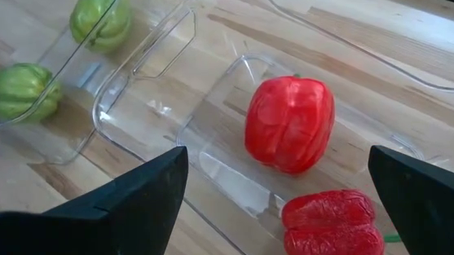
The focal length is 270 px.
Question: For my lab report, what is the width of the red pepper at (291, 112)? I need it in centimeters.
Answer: 7.0 centimetres.

